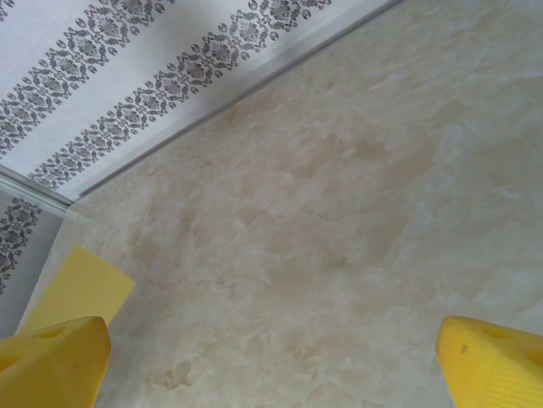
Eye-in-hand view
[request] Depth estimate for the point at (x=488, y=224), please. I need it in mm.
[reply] Roughly 256 millimeters from the viewpoint.
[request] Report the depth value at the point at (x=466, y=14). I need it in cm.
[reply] Approximately 37.2 centimeters.
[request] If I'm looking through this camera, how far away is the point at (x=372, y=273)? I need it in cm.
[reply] I'd estimate 29.2 centimeters.
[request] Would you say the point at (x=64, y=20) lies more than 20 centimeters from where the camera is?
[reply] yes
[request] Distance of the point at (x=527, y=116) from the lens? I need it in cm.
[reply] Approximately 27.8 centimeters.
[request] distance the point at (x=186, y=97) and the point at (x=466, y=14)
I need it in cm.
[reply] Somewhere around 45.9 centimeters.
